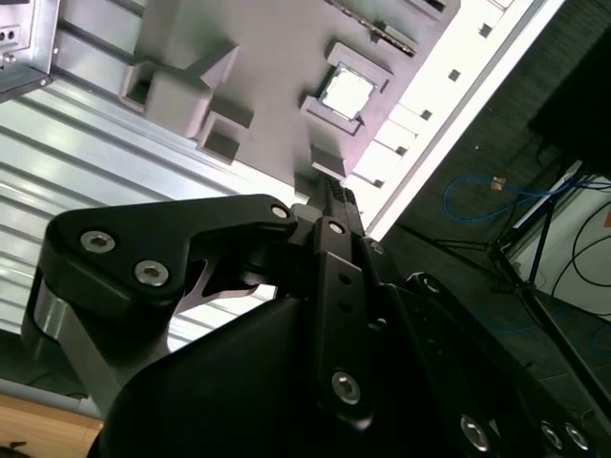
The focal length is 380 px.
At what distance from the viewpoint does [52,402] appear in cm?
91.1

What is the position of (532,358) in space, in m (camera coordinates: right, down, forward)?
(1.117, 0.645, 1.834)

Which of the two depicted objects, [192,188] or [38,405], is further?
[38,405]

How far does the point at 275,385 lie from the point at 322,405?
10 mm

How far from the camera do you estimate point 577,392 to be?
1.997 m

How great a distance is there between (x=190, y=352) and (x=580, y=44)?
141.5cm

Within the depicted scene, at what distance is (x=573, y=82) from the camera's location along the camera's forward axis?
113.3 centimetres

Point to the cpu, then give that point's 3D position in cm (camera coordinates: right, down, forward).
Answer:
[346, 93], at (3.5, -11.3, 31.7)

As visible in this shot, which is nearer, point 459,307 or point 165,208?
point 165,208

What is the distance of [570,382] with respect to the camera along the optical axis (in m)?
1.948

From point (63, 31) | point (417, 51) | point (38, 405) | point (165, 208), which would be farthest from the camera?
point (38, 405)

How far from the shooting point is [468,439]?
64 mm

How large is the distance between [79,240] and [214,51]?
28.2 centimetres

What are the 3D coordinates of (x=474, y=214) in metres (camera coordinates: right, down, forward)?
(0.633, -0.047, 1.399)

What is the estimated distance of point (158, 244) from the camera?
0.269ft

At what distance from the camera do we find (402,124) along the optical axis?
35.2cm

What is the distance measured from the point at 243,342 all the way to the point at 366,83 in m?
0.286

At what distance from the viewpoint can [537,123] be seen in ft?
3.942
